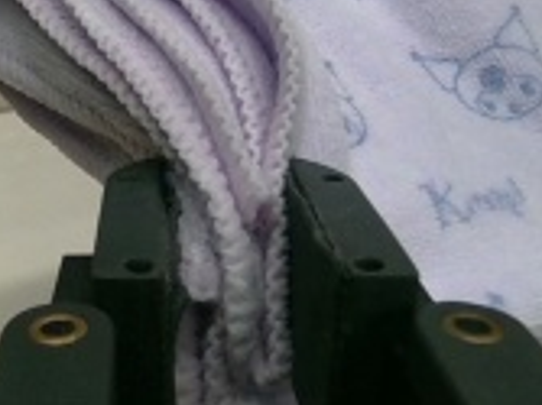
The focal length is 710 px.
Prompt: What depth does the camera see the layered hem near [238, 325] at in metres?
Response: 0.093

Prompt: Which is the far one, the surface at [121, 17] or the surface at [160, 390]?
Response: surface at [121, 17]

Prompt: what depth is the towel near [468, 34] at
Give it in metres.
Response: 0.170

